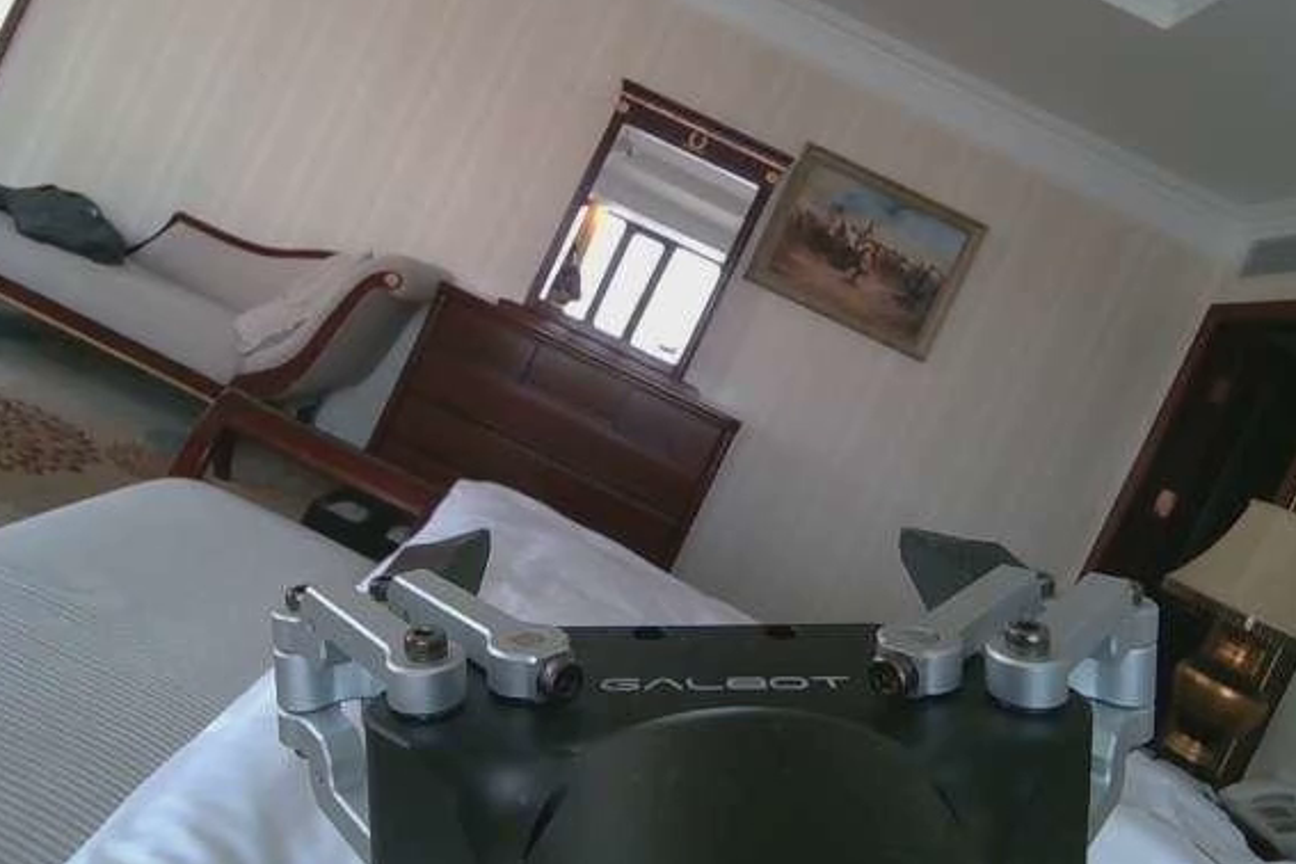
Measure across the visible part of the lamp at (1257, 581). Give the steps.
Physical span ≈ 55.6 cm
Edges: (1257, 501), (1257, 725)
Apparent span = 725 − 501 = 224 px
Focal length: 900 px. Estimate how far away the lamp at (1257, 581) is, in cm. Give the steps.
Distance from the camera = focal length × physical span / apparent span = 900 × 55.6 / 224 = 223.4 cm
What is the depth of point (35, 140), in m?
3.549
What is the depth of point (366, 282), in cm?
285.0
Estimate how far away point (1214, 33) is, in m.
2.530
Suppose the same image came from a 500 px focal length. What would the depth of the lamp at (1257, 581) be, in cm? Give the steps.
Distance from the camera = focal length × physical span / apparent span = 500 × 55.6 / 224 = 124.1 cm
